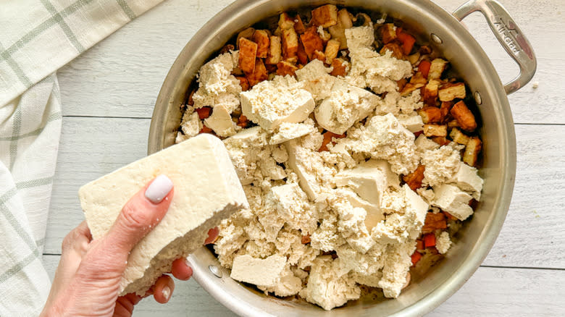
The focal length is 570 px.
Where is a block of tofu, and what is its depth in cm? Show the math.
Position in the image: (184, 212)
Opposite edges: (94, 238), (229, 160)
Size in the image = √((229 − 94)² + (238 − 160)²) = 156 px
Actual size ≈ 10.5 cm
Depth = focal length × actual size ÷ size in the image = 570 × 10.5 ÷ 156 = 38.4 cm
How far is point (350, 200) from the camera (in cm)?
48.6
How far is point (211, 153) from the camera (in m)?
0.377
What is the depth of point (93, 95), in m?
0.543
